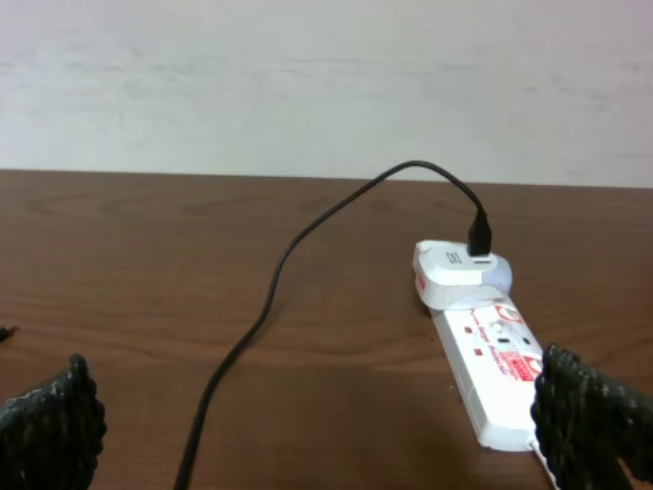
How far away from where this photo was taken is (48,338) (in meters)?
0.332

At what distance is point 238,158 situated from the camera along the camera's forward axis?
1.984 ft

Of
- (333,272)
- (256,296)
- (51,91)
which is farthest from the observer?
(51,91)

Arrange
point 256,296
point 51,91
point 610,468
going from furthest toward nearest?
point 51,91 > point 256,296 > point 610,468

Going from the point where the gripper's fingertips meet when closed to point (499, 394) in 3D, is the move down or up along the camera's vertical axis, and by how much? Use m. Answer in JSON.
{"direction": "down", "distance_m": 0.055}

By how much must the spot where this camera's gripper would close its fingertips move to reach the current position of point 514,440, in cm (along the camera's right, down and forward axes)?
(11.3, 7.9, 16.5)

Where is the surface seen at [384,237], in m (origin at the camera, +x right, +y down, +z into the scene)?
(0.062, -0.008, 0.485)

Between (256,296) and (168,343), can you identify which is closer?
(168,343)

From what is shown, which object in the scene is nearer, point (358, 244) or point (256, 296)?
point (256, 296)

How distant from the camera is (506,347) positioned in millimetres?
307

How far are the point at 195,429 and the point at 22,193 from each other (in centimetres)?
45.0

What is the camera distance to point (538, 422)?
92mm

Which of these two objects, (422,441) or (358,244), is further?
(358,244)

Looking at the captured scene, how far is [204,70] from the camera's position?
544 mm

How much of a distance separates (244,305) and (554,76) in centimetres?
48.2

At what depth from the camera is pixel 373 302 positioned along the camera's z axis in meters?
0.388

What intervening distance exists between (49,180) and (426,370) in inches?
21.56

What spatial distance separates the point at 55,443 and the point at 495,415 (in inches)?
9.45

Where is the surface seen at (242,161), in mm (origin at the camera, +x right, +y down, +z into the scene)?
(-116, -116, 607)

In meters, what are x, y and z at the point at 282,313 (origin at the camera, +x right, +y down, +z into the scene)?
(-0.037, 0.058, 0.370)

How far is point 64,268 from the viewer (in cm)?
41.1

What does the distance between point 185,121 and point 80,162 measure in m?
0.164

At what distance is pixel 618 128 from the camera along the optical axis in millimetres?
598

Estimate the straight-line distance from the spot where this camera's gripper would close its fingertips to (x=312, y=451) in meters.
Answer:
0.190

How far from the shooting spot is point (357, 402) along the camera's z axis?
0.296m

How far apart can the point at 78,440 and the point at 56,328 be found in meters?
0.307

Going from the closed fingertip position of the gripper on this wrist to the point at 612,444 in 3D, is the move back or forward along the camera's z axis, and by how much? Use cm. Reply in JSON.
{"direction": "back", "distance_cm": 2.7}
